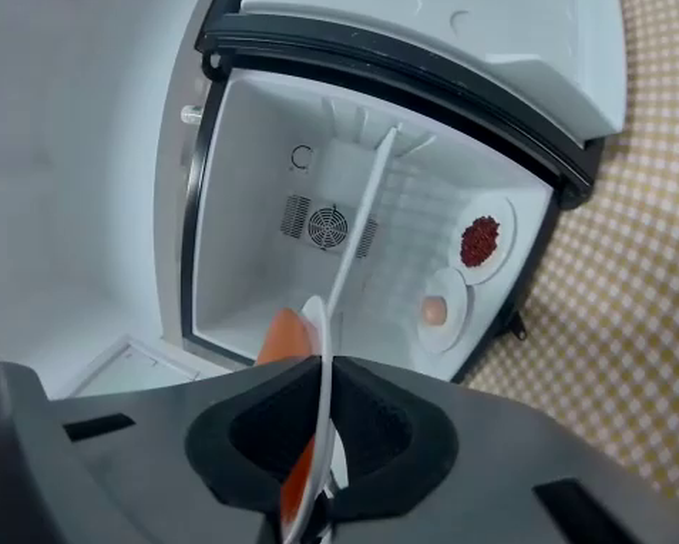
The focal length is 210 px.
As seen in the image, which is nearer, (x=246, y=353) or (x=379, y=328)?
(x=246, y=353)

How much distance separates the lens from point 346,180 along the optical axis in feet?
1.337

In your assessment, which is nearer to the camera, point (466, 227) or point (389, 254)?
point (466, 227)

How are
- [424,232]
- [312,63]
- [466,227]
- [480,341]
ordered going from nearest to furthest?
[312,63] → [480,341] → [466,227] → [424,232]

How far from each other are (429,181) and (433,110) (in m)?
0.237

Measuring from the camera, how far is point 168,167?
40.29 inches

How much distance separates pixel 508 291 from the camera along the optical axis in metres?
0.260

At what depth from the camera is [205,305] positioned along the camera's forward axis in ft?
1.068

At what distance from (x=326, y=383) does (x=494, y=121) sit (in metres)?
0.255

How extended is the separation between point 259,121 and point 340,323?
1.308ft

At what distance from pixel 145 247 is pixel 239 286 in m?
1.358

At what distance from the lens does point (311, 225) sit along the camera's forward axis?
442mm

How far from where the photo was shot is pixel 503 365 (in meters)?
0.280

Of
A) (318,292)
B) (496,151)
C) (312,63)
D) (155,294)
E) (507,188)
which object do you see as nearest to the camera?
(312,63)

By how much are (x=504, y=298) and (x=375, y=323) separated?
28.9 cm

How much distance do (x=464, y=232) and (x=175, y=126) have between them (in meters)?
1.554

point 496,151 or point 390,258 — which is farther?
point 390,258

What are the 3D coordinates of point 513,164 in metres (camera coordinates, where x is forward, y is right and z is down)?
(0.192, 0.201, -0.119)

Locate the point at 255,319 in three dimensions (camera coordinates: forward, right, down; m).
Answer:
(0.388, -0.158, 0.092)

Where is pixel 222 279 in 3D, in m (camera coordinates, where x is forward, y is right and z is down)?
(0.353, -0.207, 0.016)

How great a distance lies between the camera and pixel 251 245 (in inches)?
16.27

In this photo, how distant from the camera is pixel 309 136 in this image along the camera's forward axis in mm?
371

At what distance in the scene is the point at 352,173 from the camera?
1.316ft
